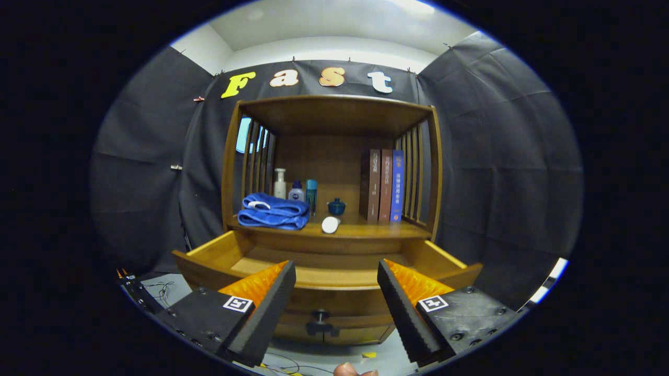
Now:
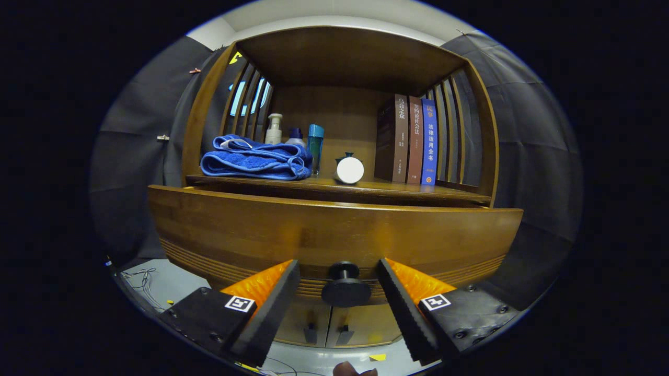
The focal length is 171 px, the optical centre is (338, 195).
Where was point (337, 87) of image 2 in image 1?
[327, 137]
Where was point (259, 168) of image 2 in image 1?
[277, 223]
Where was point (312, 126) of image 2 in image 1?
[308, 181]
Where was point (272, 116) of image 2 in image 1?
[277, 170]
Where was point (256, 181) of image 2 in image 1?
[275, 231]
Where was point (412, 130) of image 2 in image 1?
[382, 180]
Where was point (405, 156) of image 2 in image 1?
[377, 201]
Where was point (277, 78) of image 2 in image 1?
[278, 130]
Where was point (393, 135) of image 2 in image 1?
[368, 185]
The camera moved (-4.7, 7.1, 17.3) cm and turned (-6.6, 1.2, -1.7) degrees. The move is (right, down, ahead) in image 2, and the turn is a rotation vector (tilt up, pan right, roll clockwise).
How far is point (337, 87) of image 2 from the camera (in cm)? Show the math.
Same point in image 1: (327, 137)
Lens distortion: too large to triangulate
Depth by eye ≈ 48.9 cm
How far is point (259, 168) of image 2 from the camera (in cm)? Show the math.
Same point in image 1: (277, 223)
Lens distortion: too large to triangulate
Depth by eye ≈ 21.7 cm
